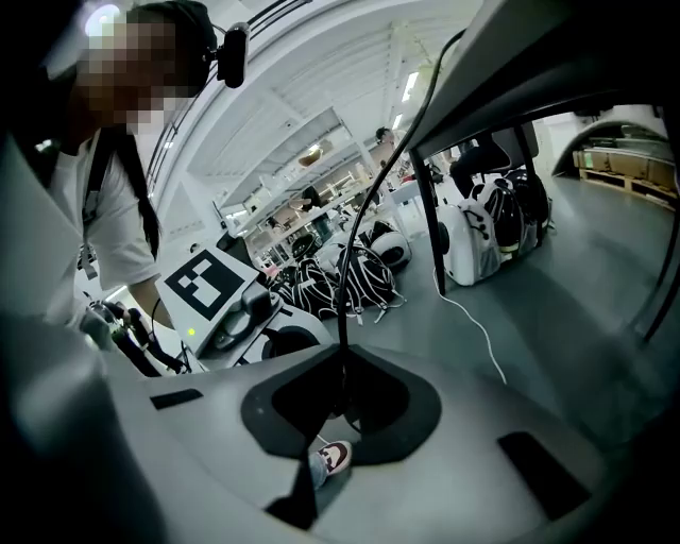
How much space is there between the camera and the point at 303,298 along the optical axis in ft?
3.796

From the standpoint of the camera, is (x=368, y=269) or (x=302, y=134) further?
(x=302, y=134)

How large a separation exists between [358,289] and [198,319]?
0.945m

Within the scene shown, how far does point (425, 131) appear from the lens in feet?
0.984

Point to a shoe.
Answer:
(332,458)

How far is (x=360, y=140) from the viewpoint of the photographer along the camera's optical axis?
123.8 centimetres

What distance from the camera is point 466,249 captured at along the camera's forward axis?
2.125 feet

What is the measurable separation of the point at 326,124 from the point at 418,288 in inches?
77.20

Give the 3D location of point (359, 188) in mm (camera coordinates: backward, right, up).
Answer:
(-1458, 139, 762)

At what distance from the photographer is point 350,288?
104.5cm

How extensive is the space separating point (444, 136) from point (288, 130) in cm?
386.9

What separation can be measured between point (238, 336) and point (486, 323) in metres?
0.811

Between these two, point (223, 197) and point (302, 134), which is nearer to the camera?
point (302, 134)

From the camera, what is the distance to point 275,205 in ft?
6.514

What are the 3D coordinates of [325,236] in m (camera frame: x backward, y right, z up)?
(-2.219, -0.273, 0.438)

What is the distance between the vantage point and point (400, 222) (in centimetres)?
151.4

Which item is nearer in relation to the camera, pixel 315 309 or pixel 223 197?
pixel 315 309

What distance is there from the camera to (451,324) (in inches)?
24.97
